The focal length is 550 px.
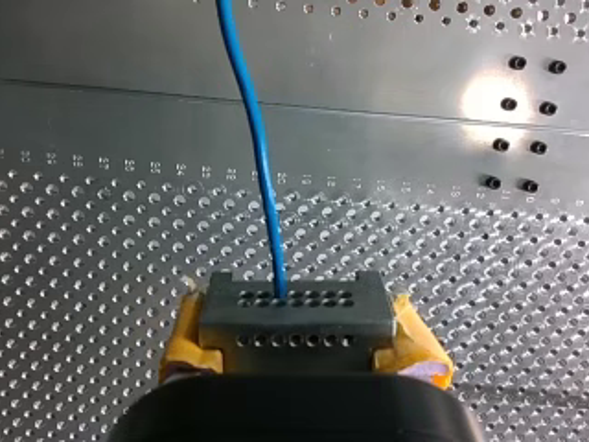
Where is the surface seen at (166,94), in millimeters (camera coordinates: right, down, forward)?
(-97, -96, 423)

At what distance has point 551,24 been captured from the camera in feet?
1.35

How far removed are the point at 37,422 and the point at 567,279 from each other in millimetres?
486

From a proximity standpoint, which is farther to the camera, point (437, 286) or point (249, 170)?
point (437, 286)

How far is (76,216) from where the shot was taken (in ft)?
1.46

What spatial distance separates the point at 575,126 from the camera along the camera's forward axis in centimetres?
43.3

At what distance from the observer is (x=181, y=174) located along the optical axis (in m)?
0.44

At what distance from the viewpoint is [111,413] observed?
0.50m

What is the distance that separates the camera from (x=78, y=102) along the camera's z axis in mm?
421

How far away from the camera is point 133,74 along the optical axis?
1.364 ft

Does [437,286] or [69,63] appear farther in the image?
[437,286]

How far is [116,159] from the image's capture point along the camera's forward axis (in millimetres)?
433

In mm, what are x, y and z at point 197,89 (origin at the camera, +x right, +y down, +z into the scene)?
(-73, -99, 420)

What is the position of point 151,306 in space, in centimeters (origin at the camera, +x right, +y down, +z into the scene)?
(-12.2, 7.3, 46.9)

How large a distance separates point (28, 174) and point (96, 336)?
0.15 metres

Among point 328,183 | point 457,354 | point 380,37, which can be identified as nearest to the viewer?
point 380,37

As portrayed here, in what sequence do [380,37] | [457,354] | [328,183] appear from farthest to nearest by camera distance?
[457,354], [328,183], [380,37]

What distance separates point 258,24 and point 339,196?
0.467 ft

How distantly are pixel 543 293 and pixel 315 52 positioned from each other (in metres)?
0.28

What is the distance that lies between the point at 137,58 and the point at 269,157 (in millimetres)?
122

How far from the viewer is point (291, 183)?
0.44 meters

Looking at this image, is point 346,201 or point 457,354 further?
point 457,354

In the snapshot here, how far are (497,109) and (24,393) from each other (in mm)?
467
